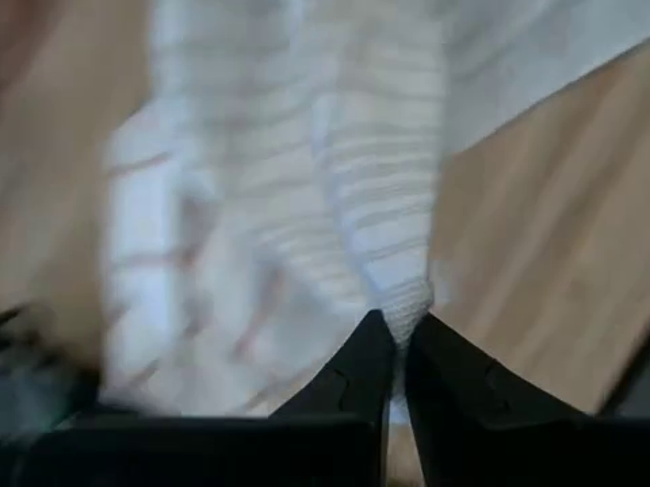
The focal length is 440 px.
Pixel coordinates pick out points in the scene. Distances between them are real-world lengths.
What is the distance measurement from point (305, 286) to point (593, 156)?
254 millimetres

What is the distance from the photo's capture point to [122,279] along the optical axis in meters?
0.258

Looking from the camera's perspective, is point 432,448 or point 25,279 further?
point 25,279

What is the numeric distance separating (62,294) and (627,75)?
453 mm

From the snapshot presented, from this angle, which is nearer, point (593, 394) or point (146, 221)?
point (146, 221)

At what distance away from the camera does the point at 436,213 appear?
33.1 centimetres

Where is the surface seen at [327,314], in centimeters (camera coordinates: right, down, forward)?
(0.2, 4.2, 25.9)

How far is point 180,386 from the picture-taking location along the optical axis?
259mm

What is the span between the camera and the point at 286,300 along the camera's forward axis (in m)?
0.253

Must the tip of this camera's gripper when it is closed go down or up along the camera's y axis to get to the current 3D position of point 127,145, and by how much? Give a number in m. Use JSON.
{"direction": "up", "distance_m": 0.077}

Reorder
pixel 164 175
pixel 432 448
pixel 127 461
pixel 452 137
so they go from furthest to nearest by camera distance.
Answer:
1. pixel 452 137
2. pixel 164 175
3. pixel 432 448
4. pixel 127 461

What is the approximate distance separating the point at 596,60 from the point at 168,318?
1.148 ft

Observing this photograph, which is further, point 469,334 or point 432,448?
point 469,334

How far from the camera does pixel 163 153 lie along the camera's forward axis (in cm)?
25.2

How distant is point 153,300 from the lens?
0.249 m

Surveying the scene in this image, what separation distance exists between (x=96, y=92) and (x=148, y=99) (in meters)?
0.033

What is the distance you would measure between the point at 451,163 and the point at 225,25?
18.2cm

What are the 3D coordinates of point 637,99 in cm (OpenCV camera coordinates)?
(24.4, -11.3, 32.3)

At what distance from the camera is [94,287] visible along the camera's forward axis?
0.328 m

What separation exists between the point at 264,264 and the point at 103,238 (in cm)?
14.3

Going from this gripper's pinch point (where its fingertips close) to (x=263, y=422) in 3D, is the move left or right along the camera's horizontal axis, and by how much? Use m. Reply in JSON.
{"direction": "left", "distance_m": 0.023}

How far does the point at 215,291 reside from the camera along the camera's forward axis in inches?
9.72

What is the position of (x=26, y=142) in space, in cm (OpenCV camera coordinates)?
(-19.9, -6.7, 30.7)

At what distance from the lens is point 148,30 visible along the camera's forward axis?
298mm

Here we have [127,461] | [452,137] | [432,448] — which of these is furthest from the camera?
[452,137]

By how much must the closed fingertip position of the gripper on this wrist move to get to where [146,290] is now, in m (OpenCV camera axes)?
(-0.116, 0.006, 0.141)

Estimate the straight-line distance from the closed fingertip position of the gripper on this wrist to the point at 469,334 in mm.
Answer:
269
